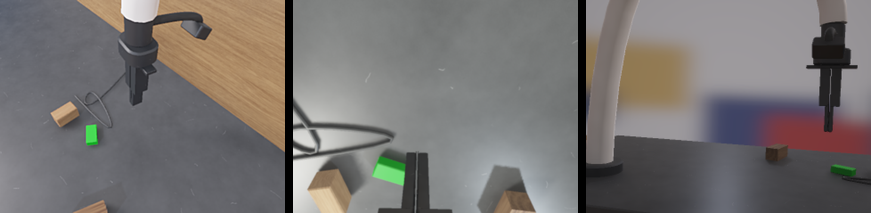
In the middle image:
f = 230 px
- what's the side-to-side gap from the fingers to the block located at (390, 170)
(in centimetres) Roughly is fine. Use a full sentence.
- Relative to the jaws, the side-to-side position of the block located at (390, 170) is 4 centimetres left.
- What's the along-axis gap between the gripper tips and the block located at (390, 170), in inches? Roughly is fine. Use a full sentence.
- The approach-axis offset between the TCP and the block located at (390, 170) is 4 inches.
